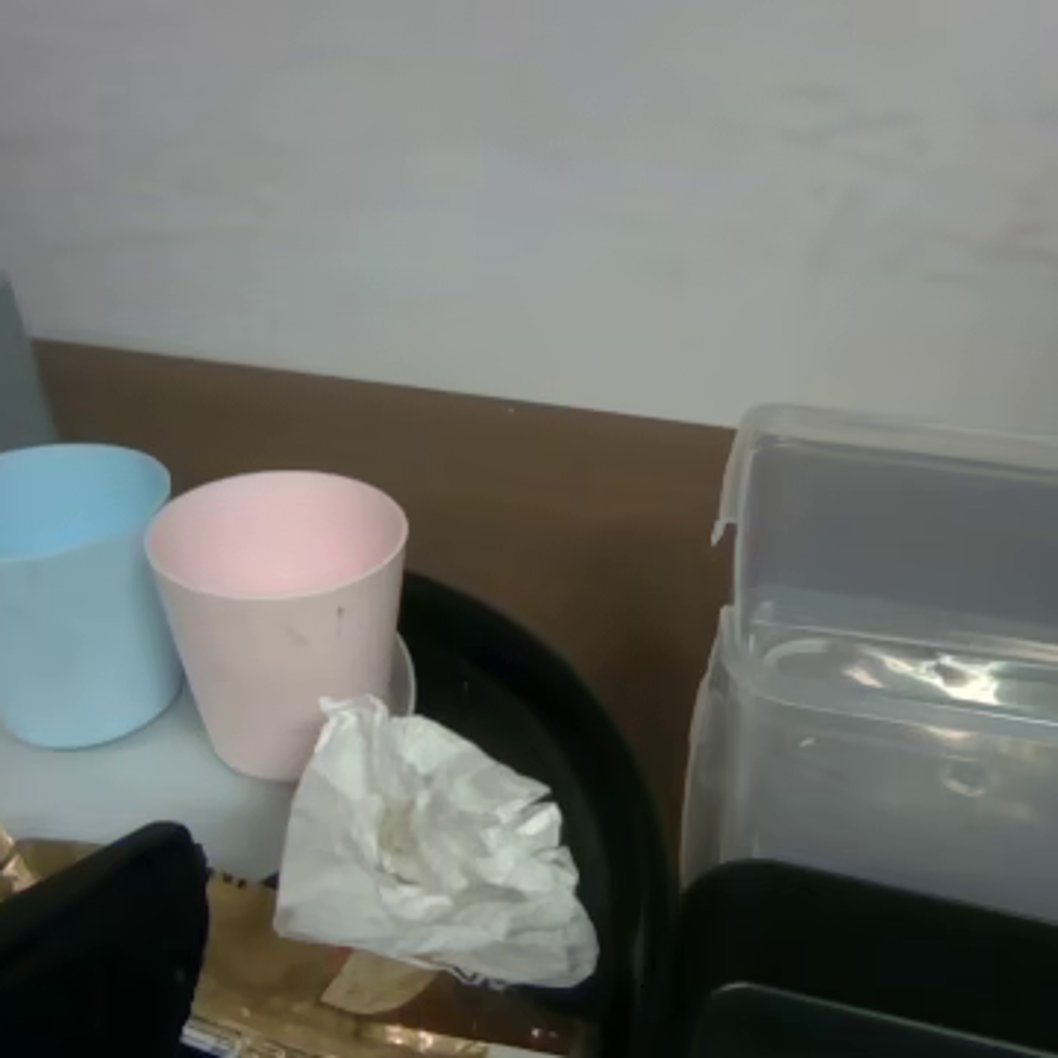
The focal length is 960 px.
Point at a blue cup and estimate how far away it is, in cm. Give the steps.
Position in the image: (22, 527)
Edge pixels: (26, 450), (44, 746)
Apparent size = sqrt((44 - 26)^2 + (746 - 450)^2) = 297 px
Actual size ≈ 10.1 cm
Depth = focal length * actual size / apparent size = 960 * 10.1 / 297 = 32.6 cm
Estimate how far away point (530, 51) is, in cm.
53.9
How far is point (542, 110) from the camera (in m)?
0.553
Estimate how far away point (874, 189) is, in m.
0.547
